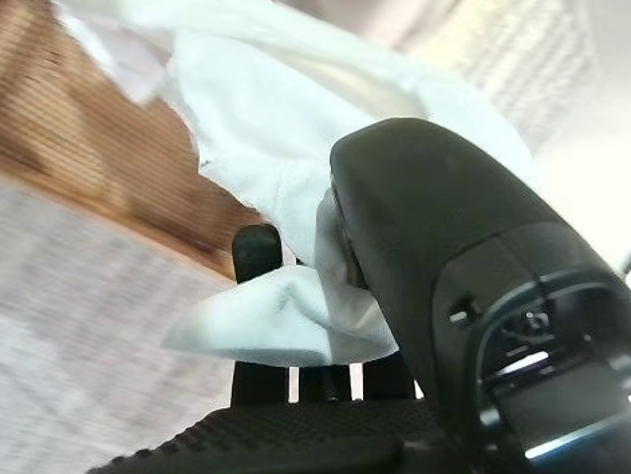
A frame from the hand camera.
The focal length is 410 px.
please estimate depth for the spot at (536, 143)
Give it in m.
Maybe 1.45 m.

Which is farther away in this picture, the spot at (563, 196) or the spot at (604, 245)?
The spot at (604, 245) is the farther one.

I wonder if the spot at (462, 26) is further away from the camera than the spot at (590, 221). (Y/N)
N

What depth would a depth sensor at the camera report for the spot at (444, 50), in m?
Maybe 1.11 m.

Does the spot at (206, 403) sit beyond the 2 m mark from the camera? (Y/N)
N

